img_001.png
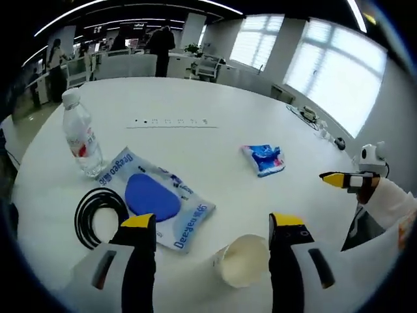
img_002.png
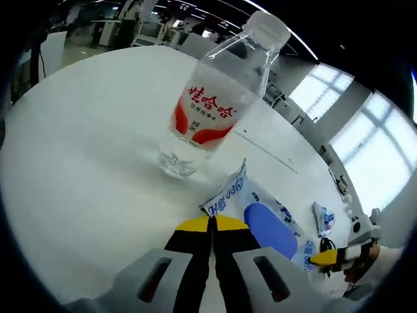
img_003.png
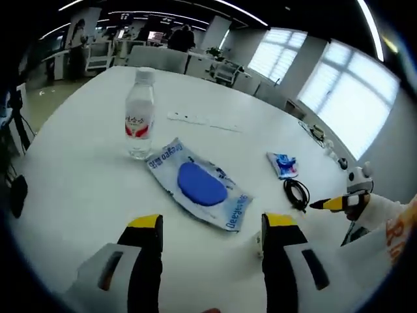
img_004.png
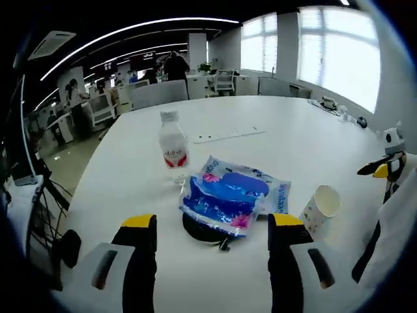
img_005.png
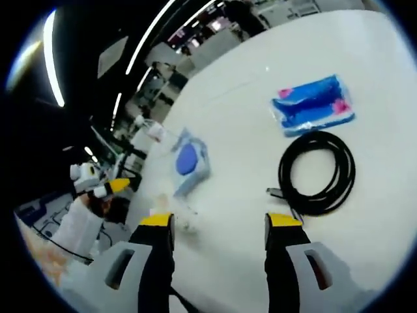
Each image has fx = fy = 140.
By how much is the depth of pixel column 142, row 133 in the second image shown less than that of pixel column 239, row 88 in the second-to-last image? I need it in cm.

295 cm

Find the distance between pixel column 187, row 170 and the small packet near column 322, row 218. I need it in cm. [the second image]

approx. 37 cm

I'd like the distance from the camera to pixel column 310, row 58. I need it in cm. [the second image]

approx. 292 cm

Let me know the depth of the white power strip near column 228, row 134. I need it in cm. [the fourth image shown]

approx. 51 cm

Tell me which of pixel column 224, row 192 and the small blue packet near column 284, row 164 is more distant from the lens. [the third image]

the small blue packet near column 284, row 164

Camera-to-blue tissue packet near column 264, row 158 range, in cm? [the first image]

approx. 37 cm

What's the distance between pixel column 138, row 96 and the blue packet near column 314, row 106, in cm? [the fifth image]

approx. 533 cm

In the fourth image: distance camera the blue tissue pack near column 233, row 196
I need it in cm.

approx. 24 cm

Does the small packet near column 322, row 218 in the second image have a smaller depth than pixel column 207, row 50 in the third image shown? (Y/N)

Y

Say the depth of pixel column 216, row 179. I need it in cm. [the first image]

approx. 30 cm

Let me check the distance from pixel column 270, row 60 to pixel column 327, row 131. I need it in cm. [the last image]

approx. 33 cm

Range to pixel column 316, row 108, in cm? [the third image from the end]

approx. 191 cm

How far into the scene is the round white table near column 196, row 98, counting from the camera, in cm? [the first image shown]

approx. 61 cm

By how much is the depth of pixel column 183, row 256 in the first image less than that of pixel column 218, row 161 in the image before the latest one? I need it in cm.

19 cm

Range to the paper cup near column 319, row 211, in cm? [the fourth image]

approx. 16 cm

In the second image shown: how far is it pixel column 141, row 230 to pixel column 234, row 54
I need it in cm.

approx. 16 cm

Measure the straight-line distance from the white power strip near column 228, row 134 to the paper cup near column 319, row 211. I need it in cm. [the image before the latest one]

approx. 40 cm

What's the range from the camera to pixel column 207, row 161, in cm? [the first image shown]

approx. 33 cm

